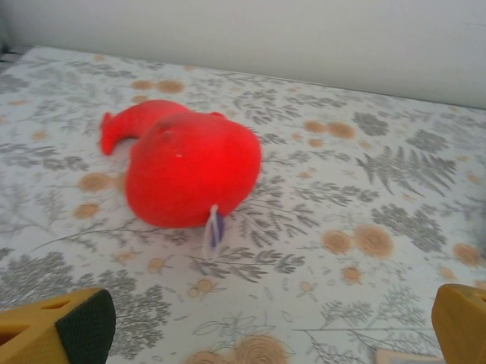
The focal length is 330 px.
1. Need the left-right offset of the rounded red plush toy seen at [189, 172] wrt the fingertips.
Left by 2.5 in.
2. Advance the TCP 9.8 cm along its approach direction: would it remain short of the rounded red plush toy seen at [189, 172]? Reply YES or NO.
YES.
